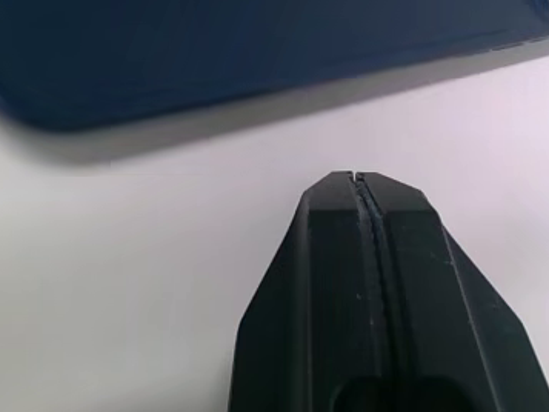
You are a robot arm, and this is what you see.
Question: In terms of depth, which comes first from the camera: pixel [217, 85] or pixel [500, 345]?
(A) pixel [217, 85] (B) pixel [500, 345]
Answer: (B) pixel [500, 345]

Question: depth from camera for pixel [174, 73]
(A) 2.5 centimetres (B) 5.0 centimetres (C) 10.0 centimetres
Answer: (C) 10.0 centimetres

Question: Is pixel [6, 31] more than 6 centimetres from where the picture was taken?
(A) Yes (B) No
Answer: (A) Yes

